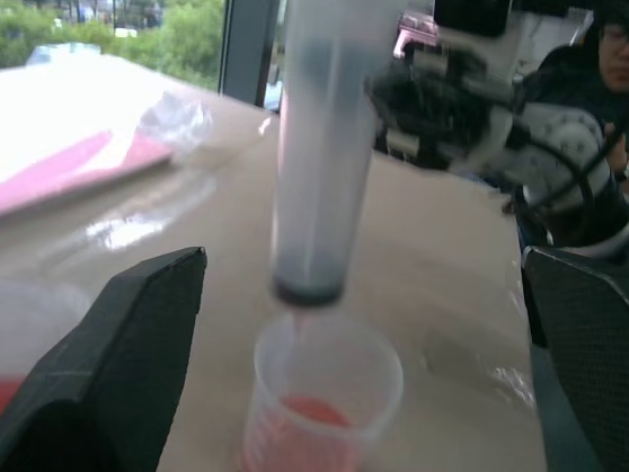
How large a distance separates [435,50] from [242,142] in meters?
0.41

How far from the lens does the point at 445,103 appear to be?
0.21m

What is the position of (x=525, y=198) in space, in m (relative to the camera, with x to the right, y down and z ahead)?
(0.148, -0.026, 0.309)

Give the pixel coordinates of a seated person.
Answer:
(617, 64)

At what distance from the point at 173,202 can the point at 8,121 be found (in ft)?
0.68

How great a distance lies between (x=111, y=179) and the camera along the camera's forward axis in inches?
18.02

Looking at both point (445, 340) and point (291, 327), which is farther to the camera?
point (445, 340)

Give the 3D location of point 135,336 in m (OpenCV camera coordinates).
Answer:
(-0.026, 0.015, 0.066)

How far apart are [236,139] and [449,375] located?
41.7cm

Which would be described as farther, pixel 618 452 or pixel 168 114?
pixel 168 114

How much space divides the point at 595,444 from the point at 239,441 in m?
0.22

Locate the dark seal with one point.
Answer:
(307, 288)

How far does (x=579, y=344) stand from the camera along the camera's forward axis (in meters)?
0.08

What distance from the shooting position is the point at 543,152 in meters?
0.28

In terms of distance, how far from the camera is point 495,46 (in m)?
0.21

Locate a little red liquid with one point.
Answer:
(304,411)

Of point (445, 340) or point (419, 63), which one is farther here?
point (445, 340)

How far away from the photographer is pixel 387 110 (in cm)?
21.5

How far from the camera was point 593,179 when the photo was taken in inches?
11.17

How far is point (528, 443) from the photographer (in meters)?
0.29
